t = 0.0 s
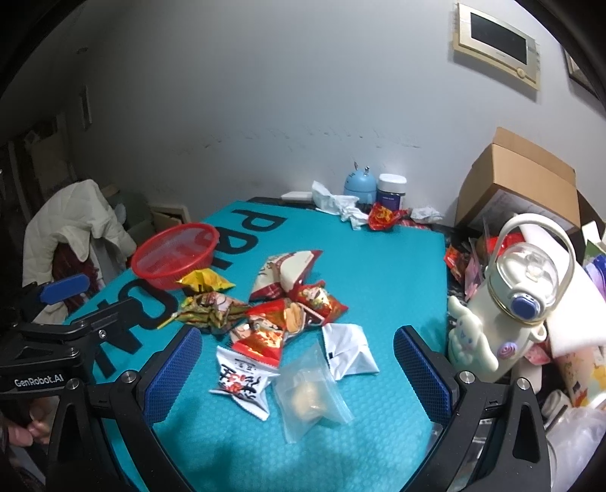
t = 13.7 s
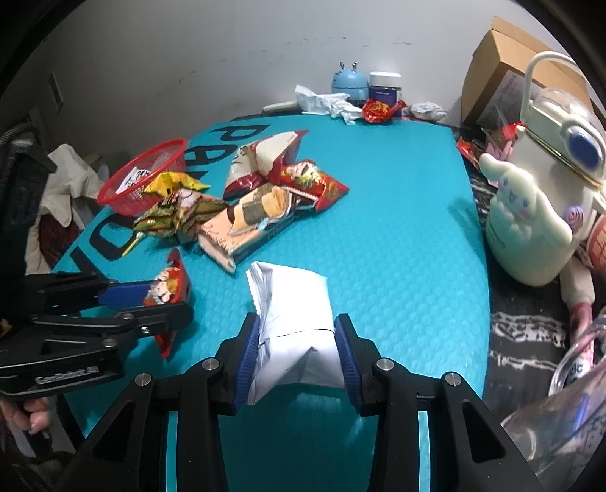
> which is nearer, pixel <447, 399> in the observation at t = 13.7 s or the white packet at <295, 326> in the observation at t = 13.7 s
pixel <447, 399> in the observation at t = 13.7 s
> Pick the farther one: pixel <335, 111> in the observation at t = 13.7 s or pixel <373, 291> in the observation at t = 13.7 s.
pixel <335, 111> in the observation at t = 13.7 s
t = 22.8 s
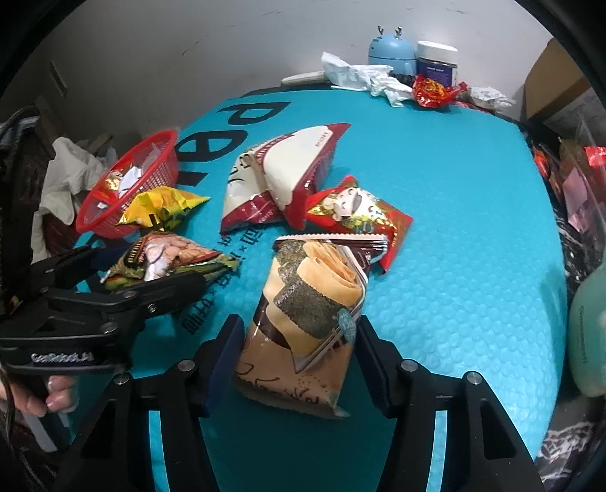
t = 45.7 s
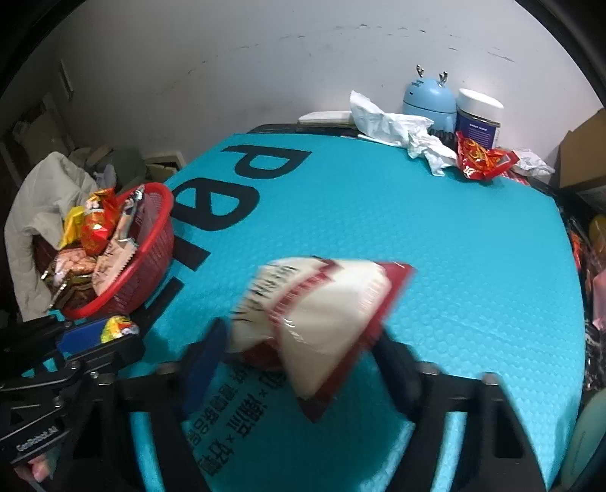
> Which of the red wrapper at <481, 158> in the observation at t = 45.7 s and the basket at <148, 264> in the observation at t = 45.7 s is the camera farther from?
the red wrapper
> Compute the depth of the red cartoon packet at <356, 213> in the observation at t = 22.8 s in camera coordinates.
about 12.5 cm
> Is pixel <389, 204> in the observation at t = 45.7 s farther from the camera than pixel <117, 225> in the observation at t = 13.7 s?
nope
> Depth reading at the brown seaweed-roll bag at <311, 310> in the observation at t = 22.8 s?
about 10.6 cm
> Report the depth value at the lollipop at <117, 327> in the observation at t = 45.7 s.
about 10.6 cm
